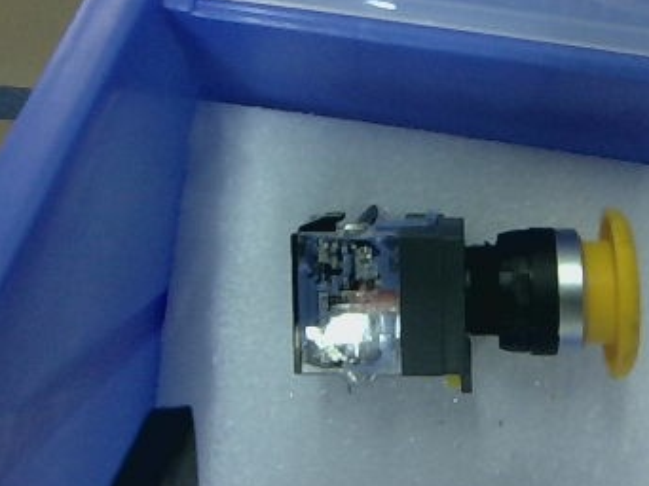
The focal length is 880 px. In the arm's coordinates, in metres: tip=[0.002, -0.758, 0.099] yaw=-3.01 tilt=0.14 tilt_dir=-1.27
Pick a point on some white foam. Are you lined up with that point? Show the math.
White foam: pixel (549, 466)
Where the gripper would land: (428, 378)
Error right in the image ~ 0.032 m
Error up in the image ~ -0.030 m
Image right, in the arm's axes = (cos(yaw), sin(yaw)) = (cos(-3.01), sin(-3.01)) = (-0.991, -0.131)
Image up, in the arm's axes = (-sin(yaw), cos(yaw)) = (0.131, -0.991)
Move = error right * image right + error up * image up = 0.032 * (-0.991, -0.131) + (-0.030) * (0.131, -0.991) = (-0.036, 0.026) m
New position = tip + move = (0.002, -0.758) + (-0.036, 0.026) = (-0.034, -0.732) m
Length of the move = sqrt((-0.036)**2 + 0.026**2) = 0.044 m
Lined up (within 0.02 m)? 0.044 >= 0.02, so no
